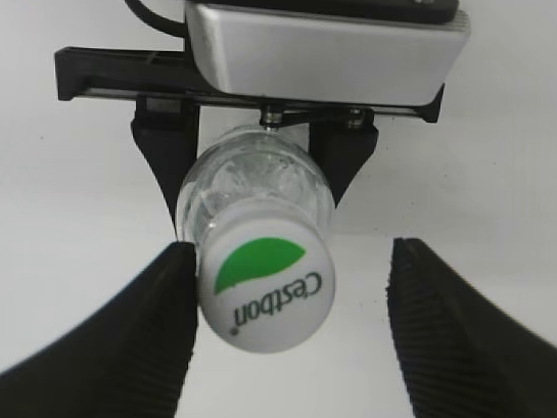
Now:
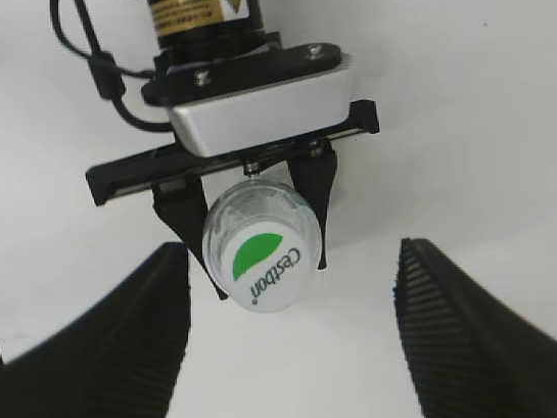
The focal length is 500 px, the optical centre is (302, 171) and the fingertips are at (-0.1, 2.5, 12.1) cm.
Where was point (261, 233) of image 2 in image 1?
[273, 237]
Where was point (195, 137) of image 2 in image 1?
[217, 58]
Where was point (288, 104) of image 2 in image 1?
[362, 57]
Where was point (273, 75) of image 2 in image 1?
[354, 6]
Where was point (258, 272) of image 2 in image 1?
[252, 291]
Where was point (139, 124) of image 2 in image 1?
[143, 13]
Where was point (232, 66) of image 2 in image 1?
out of view
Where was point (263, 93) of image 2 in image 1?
[329, 27]
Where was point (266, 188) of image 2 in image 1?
[285, 155]
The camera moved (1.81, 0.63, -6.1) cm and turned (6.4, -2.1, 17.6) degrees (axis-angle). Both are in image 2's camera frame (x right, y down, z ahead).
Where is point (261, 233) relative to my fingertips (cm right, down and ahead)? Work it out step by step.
Same point in image 1: (273, 237)
Lens distortion: small
Corrected for the turn = (273, 237) rotated by (-6.4, 2.1, -17.6) degrees = (321, 297)
Disparity in y = 297 − 233 = 64 px
Pixels from centre = 297 − 171 = 126 px
Depth = (focal length × move down − pixels from centre × move ahead) ÷ disparity = (500 × 0.63 − 126 × (-6.1)) ÷ 64 = (315 − (-768.6)) ÷ 64 = 1083.6 ÷ 64 = 16.9 cm
Right of the camera = (x − centre x) × depth ÷ focal length = (261 − 302) × 16.9 ÷ 500 = -1.4 cm
Down from the camera = (y − centre y) × depth ÷ focal length = (233 − 171) × 16.9 ÷ 500 = 2.1 cm
From the fingertips = (right, down, depth) − fingertips = (-1.4, 2.1, 16.9) − (-0.1, 2.5, 12.1) = (-1.3, -0.4, 4.8) cm
Would closing now pinch that exact spot? no
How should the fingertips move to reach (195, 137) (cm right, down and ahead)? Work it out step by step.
Same point in image 1: (217, 58)
Lens distortion: small
Corrected for the turn = (217, 58) rotated by (-6.4, 2.1, -17.6) degrees = (216, 142)
Disparity in x = 216 − 195 = 21 px
Pixels from centre = 216 − 302 = -86 px
Depth = (focal length × move right − pixels from centre × move ahead) ÷ disparity = (500 × 1.81 − (-86) × (-6.1)) ÷ 21 = (905 − 524.6) ÷ 21 = 380.4 ÷ 21 = 18.1 cm
Right of the camera = (x − centre x) × depth ÷ focal length = (195 − 302) × 18.1 ÷ 500 = -3.9 cm
Down from the camera = (y − centre y) × depth ÷ focal length = (137 − 171) × 18.1 ÷ 500 = -1.2 cm
From the fingertips = (right, down, depth) − fingertips = (-3.9, -1.2, 18.1) − (-0.1, 2.5, 12.1) = (-3.8, -3.7, 6.0) cm
Would closing now pinch that exact spot? no
